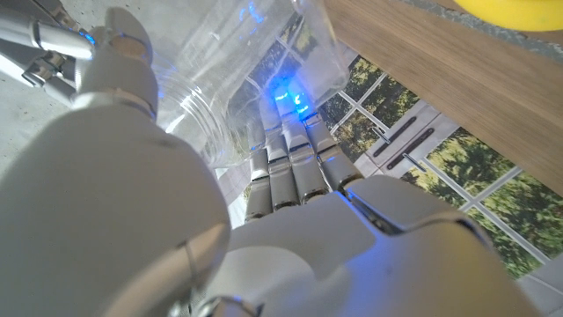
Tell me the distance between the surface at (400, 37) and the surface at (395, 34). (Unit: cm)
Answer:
1.2
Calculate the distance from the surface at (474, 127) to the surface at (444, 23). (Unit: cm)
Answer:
22.1
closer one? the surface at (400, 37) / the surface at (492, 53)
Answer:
surface at (492, 53)
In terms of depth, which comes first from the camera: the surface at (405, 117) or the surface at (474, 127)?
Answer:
surface at (474, 127)
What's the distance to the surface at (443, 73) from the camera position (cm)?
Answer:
33.8
